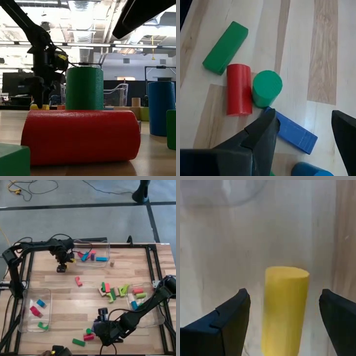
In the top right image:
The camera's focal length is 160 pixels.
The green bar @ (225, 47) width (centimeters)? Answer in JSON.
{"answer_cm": 2.6}
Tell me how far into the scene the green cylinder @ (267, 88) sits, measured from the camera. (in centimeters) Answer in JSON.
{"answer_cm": 15.8}
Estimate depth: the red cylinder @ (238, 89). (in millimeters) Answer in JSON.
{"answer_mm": 183}
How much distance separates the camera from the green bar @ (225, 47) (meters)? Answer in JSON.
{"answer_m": 0.206}
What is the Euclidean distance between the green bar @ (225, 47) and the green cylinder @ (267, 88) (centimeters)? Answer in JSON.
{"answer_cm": 9.4}
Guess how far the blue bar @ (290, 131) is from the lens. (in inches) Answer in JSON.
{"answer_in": 7.7}
